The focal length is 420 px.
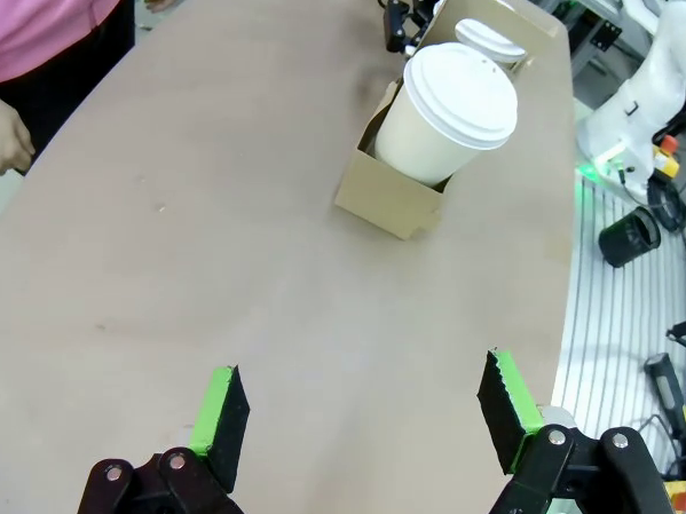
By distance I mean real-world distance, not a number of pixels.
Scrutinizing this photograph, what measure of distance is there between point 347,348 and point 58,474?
0.286 metres

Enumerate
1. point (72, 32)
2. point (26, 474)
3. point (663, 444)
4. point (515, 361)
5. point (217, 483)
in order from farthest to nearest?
point (663, 444)
point (72, 32)
point (515, 361)
point (26, 474)
point (217, 483)

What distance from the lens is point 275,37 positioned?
1.619ft

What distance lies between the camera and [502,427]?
0.108 meters

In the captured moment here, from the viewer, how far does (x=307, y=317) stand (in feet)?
1.194

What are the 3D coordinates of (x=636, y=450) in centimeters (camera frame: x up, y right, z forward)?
(-4.6, 7.1, 7.5)

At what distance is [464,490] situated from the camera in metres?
0.331

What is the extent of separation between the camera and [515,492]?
0.229 feet

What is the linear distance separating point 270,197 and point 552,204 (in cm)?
35.3

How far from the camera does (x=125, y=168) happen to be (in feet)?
1.243

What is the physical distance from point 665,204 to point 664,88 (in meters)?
0.348

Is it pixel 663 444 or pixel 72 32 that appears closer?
pixel 72 32

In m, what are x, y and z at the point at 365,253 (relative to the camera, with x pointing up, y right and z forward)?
(0.003, 0.022, 0.401)

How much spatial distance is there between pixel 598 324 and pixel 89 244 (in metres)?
0.738

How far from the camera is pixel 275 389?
334 mm

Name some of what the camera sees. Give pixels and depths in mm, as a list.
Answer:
- ribbed metal floor strip (616, 329): 619 mm
- carrier (394, 197): 362 mm

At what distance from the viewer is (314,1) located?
0.542 metres

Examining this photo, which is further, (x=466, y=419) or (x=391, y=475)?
(x=466, y=419)
